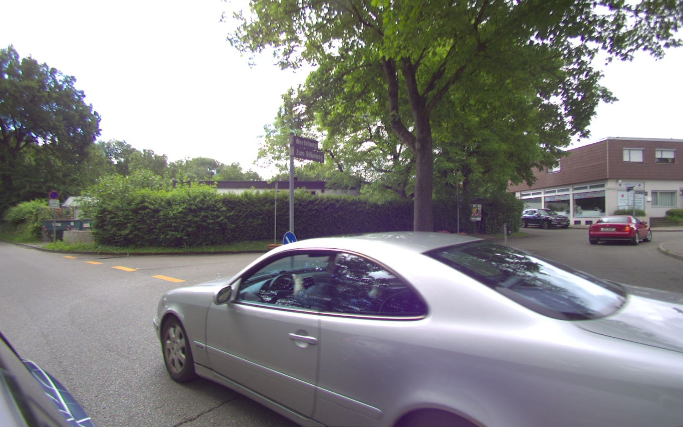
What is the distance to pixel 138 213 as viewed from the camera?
16.3 metres

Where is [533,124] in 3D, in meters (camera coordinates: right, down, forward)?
(6.85, -2.96, 12.33)

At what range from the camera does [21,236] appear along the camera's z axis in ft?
78.8

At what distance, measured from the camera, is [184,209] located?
15894 millimetres

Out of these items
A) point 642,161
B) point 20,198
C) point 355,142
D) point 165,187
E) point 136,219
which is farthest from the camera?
point 20,198

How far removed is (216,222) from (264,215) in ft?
7.34

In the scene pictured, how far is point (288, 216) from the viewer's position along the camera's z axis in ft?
57.9

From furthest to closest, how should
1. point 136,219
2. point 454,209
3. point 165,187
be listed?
1. point 454,209
2. point 165,187
3. point 136,219

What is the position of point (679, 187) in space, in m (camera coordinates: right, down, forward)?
(28.73, -2.03, 29.73)

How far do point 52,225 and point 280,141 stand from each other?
51.0 feet

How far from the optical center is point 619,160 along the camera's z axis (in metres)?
28.9

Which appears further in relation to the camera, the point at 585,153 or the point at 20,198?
the point at 20,198

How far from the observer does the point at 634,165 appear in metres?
29.0

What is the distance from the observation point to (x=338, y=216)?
18732mm

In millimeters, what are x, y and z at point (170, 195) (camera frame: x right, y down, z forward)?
(-7629, -746, 16307)

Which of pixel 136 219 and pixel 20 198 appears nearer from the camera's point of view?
pixel 136 219

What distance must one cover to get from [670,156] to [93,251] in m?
41.5

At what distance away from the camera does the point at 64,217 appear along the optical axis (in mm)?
26576

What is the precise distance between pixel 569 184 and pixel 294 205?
2883cm

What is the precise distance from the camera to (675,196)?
1184 inches

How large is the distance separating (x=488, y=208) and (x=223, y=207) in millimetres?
16599

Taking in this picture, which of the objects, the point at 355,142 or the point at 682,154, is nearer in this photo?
the point at 355,142

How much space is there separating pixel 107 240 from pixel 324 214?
1024cm
